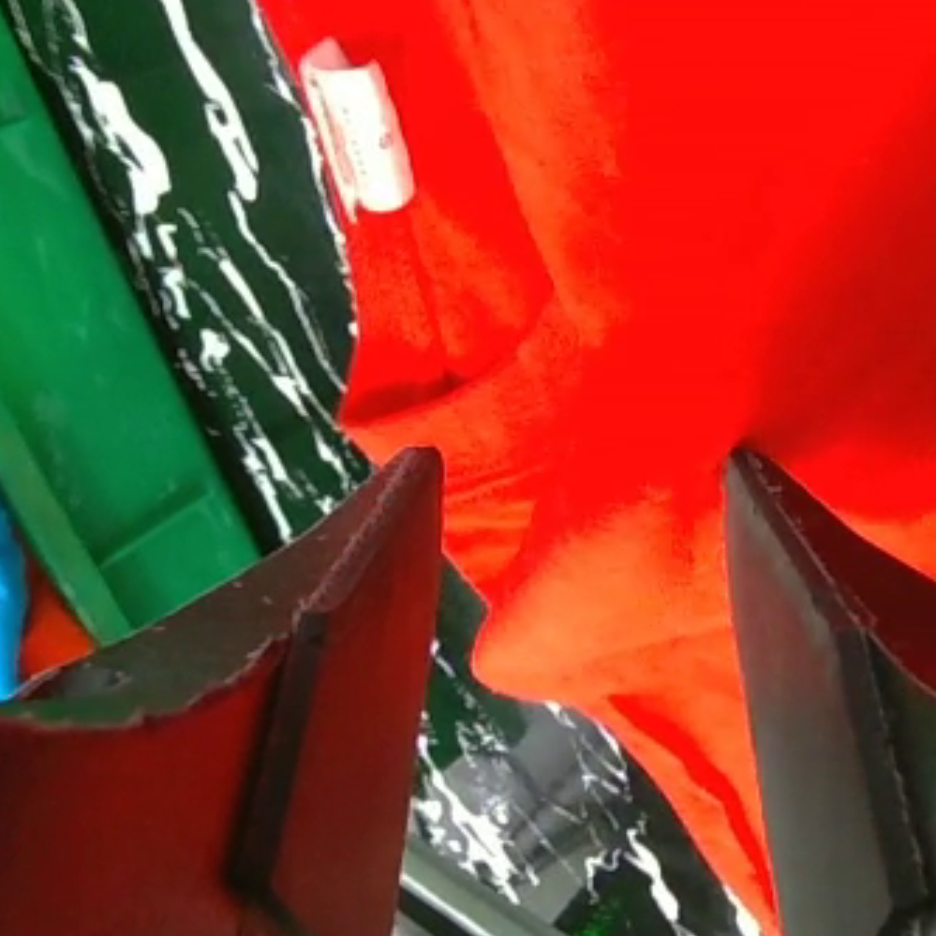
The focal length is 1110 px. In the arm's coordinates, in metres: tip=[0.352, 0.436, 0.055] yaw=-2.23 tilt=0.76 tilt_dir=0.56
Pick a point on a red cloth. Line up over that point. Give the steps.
Red cloth: at (934, 63)
Going straight down, the gripper lands at: (678, 403)
Gap right in the picture ≈ 0.025 m
Gap up in the picture ≈ 0.056 m
Picture right, in the arm's axes = (cos(yaw), sin(yaw)) = (cos(-2.23), sin(-2.23)) = (-0.612, -0.790)
Picture up, in the arm's axes = (-sin(yaw), cos(yaw)) = (0.790, -0.612)
Move = gap right * picture right + gap up * picture up = 0.025 * (-0.612, -0.790) + 0.056 * (0.790, -0.612) = (0.029, -0.054) m
Goal = tip + move = (0.352, 0.436) + (0.029, -0.054) = (0.381, 0.382) m
Distance to move = sqrt(0.029^2 + (-0.054)^2) = 0.061 m
Lined up before moving (within 0.02 m)? 0.061 >= 0.02, so no
